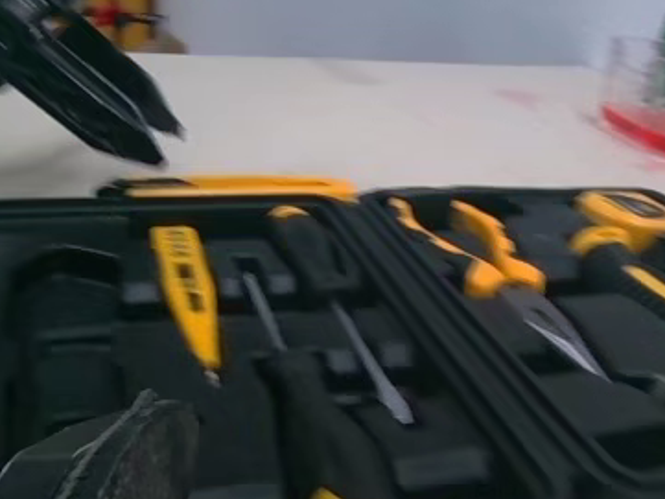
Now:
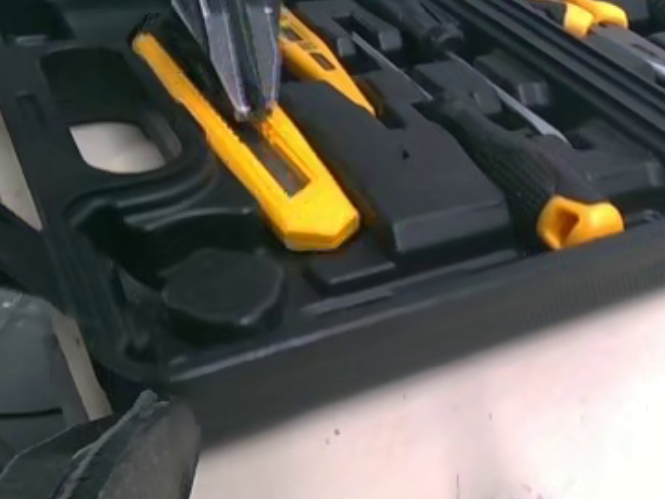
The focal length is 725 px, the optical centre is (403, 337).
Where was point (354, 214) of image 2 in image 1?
hidden
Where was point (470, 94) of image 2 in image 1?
[318, 352]
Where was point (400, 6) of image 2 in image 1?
[307, 252]
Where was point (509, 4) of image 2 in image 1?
[414, 259]
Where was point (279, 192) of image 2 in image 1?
hidden
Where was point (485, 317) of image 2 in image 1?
out of view
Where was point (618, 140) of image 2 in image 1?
[456, 421]
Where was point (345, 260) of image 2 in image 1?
out of view
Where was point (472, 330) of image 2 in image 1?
out of view
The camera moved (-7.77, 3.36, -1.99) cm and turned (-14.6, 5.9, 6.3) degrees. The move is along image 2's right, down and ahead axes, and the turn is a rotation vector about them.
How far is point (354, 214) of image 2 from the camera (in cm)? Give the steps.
Same point in image 1: hidden, so can't triangulate
Estimated depth ~ 19.9 cm
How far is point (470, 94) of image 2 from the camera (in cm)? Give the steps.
Same point in image 1: (318, 352)
Lens distortion: small
Without the rotation = (318, 352) rotated by (14.6, -5.9, -6.3) degrees = (229, 177)
Parallax in x = 229 - 470 = -241 px
Pixels from centre = 229 - 403 = -174 px
Depth = (focal length * move right - pixels from centre * move ahead) / parallax = (725 * (-7.77) - (-174) * (-1.99)) / (-241) = (-5633.25 - 346.26) / (-241) = -5979.51 / (-241) = 24.8 cm
